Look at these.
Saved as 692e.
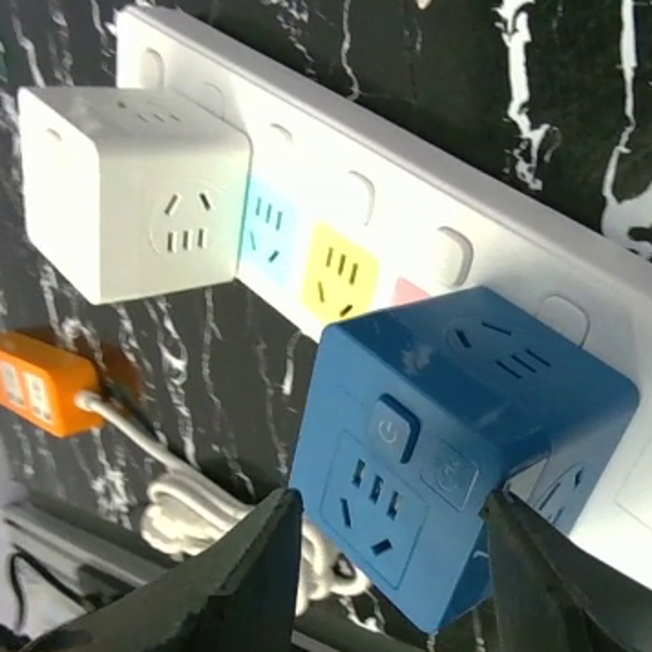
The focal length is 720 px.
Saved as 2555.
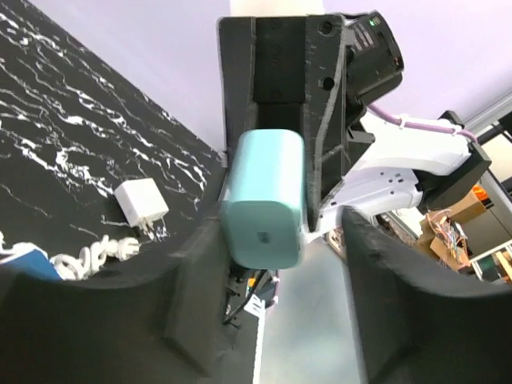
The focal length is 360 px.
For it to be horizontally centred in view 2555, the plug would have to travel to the right.
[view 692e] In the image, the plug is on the left.
